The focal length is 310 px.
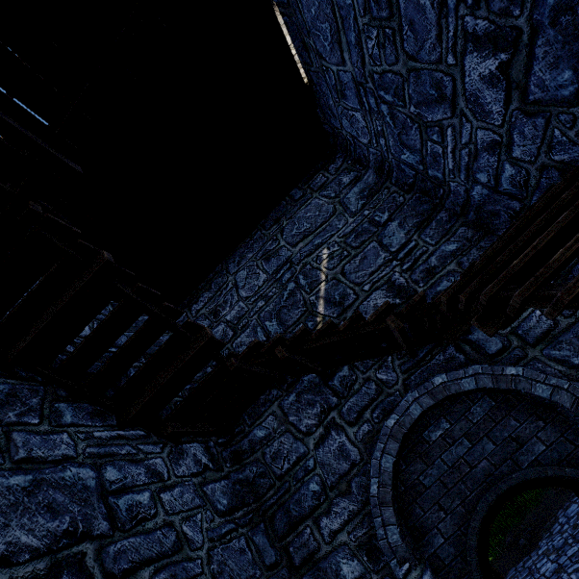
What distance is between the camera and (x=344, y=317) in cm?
565

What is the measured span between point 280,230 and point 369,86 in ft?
10.9

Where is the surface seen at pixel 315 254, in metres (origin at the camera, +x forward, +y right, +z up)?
(6.48, 0.57, 0.73)

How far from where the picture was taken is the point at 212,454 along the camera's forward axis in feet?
17.0

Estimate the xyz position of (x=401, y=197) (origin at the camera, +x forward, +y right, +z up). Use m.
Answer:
(6.05, 2.22, 1.81)

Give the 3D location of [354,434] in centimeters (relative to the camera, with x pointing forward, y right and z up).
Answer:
(482, 104, -229)

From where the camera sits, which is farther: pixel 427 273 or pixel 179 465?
pixel 427 273

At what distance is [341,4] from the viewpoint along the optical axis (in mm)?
3983

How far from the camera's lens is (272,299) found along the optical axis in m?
6.53

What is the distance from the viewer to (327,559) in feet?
14.3

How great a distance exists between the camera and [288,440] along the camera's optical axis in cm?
524

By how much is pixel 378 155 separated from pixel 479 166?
7.65ft

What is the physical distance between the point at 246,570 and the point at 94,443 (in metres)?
2.53

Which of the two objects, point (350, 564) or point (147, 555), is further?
point (350, 564)

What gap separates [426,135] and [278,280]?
3.74m

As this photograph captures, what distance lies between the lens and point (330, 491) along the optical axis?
466 centimetres

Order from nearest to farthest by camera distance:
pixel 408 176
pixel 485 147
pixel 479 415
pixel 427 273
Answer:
pixel 485 147, pixel 479 415, pixel 427 273, pixel 408 176

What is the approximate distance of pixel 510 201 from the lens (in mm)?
4293

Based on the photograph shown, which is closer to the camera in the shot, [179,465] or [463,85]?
[463,85]

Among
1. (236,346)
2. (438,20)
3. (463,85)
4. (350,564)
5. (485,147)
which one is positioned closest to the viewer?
(438,20)

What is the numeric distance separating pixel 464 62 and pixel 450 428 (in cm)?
484

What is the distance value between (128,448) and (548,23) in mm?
6140

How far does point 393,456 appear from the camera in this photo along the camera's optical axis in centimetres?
439
